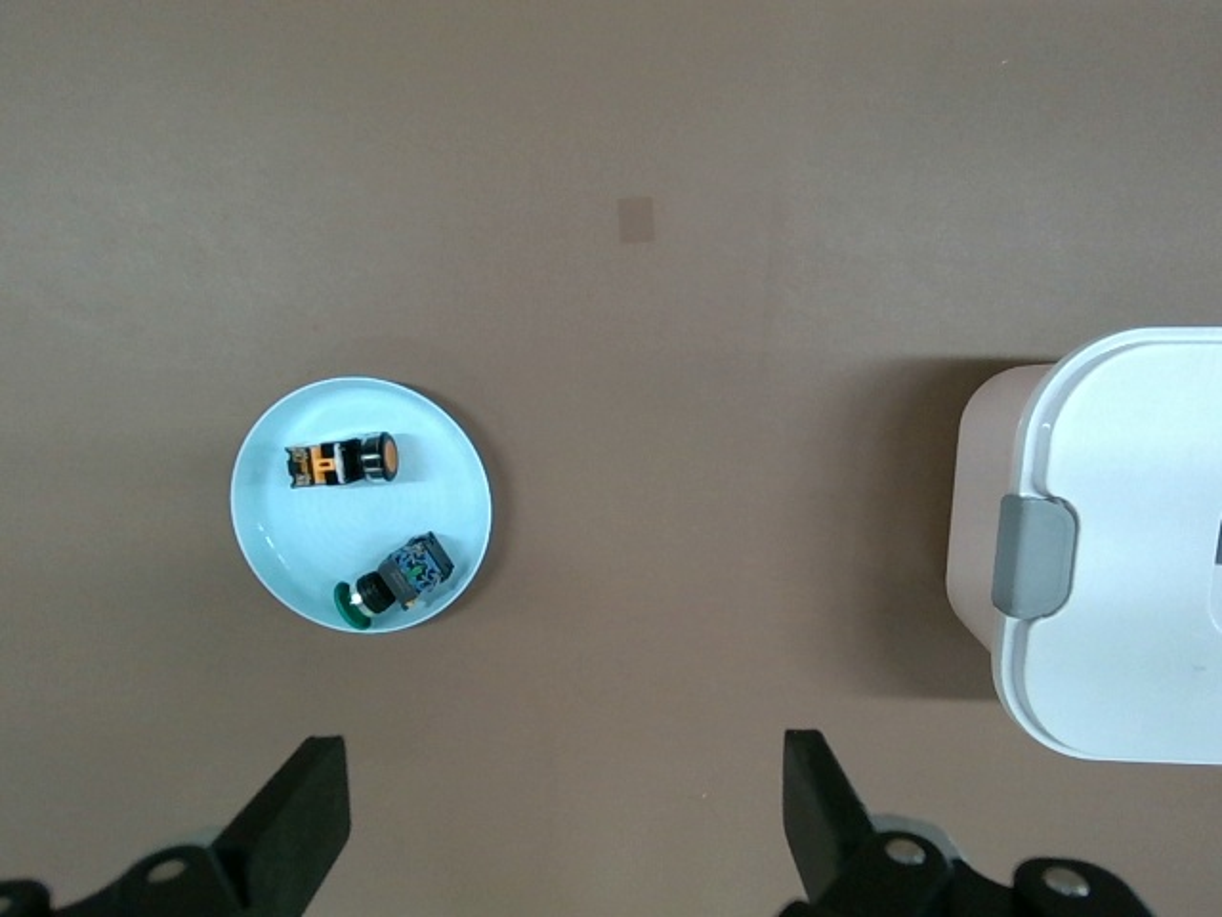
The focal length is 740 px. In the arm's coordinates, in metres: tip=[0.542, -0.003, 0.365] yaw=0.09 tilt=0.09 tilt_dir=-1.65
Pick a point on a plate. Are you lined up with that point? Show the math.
Plate: at (308, 539)
Going straight down, the gripper lands at: (610, 463)
Gap right in the image ≈ -0.221 m
Gap up in the image ≈ -0.051 m
Image right, in the arm's axes = (cos(yaw), sin(yaw)) = (cos(0.09), sin(0.09)) = (0.996, 0.090)
Image up, in the arm's axes = (-sin(yaw), cos(yaw)) = (-0.090, 0.996)
Move = gap right · image right + gap up · image up = -0.221 · (0.996, 0.090) + (-0.051) · (-0.090, 0.996) = (-0.216, -0.071) m
Target = tip + move = (0.542, -0.003) + (-0.216, -0.071) = (0.326, -0.074) m
Length of the move = √((-0.216)² + (-0.071)²) = 0.227 m
Lined up (within 0.02 m)? 0.227 ≥ 0.02, so no
